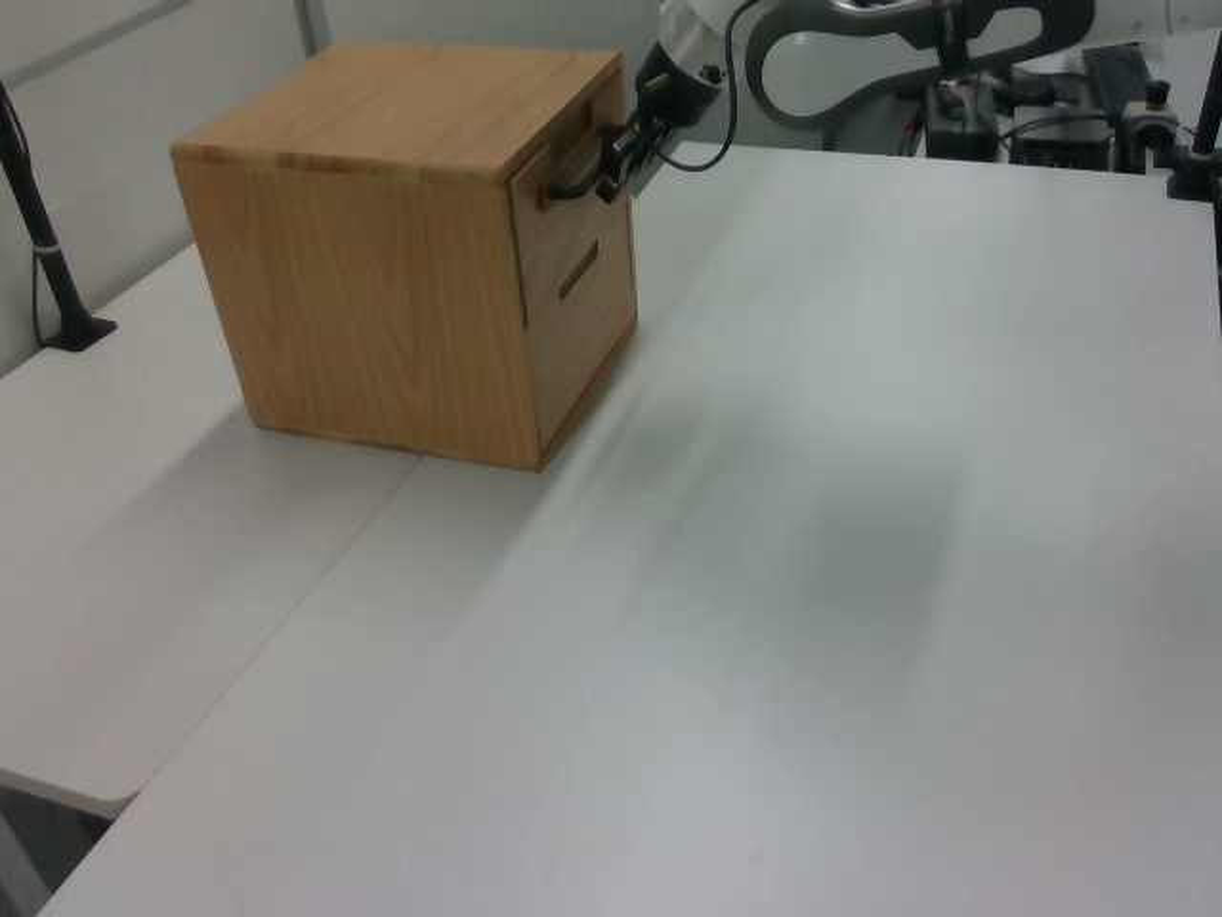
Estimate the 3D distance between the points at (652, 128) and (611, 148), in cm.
4.4
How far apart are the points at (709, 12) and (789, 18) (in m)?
0.115
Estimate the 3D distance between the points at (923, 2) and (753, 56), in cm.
13.5
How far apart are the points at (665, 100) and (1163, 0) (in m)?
0.417
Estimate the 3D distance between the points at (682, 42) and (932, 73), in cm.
23.7
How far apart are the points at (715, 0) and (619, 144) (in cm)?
16.0
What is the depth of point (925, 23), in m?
0.873
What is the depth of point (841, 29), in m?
0.893
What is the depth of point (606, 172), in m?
1.168
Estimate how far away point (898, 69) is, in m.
0.896
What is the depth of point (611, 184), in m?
1.171
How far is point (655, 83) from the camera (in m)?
1.067
